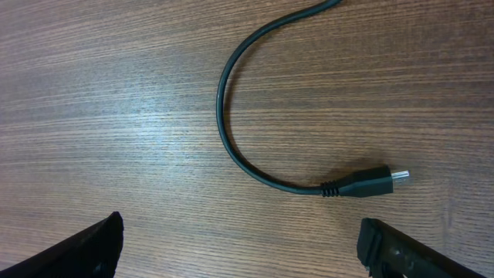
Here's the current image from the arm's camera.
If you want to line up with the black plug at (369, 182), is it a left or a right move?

right

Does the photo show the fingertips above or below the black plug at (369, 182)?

below

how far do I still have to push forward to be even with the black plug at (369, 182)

5.6 centimeters

